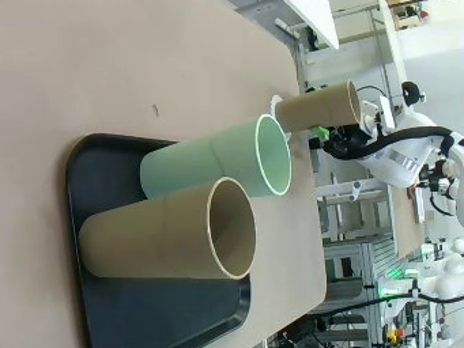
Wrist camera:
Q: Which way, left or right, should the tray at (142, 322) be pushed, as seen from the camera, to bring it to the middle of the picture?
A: right
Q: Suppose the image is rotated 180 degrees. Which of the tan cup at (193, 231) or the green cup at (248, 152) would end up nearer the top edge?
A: the tan cup
